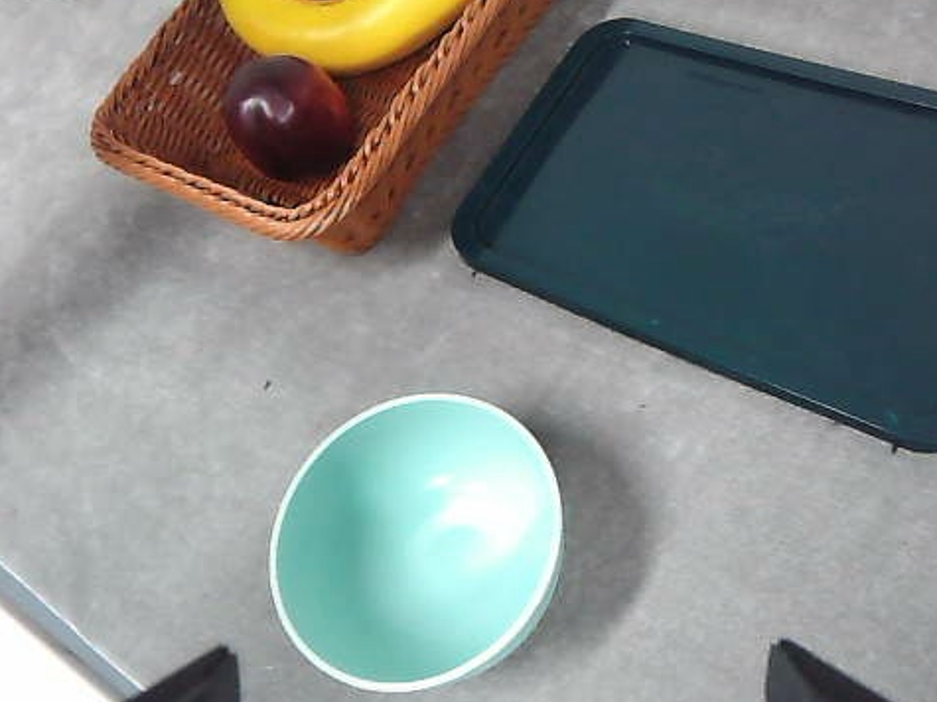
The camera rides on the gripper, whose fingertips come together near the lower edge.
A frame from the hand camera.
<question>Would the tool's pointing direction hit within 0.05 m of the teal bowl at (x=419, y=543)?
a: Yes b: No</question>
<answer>b: No</answer>
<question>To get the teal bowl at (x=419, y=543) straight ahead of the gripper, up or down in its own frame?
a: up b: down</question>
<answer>b: down</answer>
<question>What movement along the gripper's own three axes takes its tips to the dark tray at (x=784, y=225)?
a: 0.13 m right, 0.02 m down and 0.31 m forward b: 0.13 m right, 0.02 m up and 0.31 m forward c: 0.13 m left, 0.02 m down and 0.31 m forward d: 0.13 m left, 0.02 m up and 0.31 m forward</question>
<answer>b: 0.13 m right, 0.02 m up and 0.31 m forward</answer>
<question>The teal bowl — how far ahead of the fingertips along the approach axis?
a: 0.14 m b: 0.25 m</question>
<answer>b: 0.25 m</answer>
